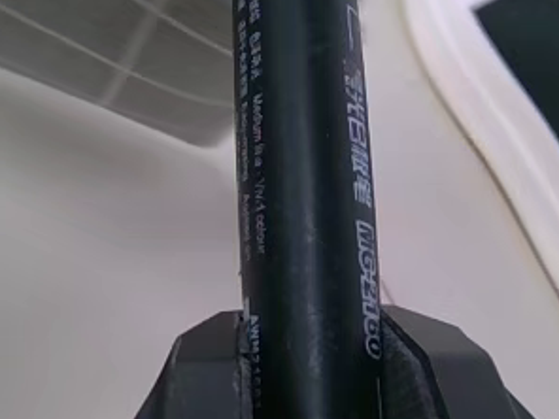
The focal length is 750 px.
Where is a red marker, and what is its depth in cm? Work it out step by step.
Pixel: (308, 227)
Edges: (240, 243), (374, 235)
Size in pixels = √((374 - 240)² + (243 - 235)²) = 134 px
Actual size ≈ 1.7 cm
Depth = focal length · actual size / size in pixels = 750 · 1.7 / 134 = 9.5 cm
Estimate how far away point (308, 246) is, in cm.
9.1
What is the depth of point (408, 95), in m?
0.378
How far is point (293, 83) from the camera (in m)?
0.097
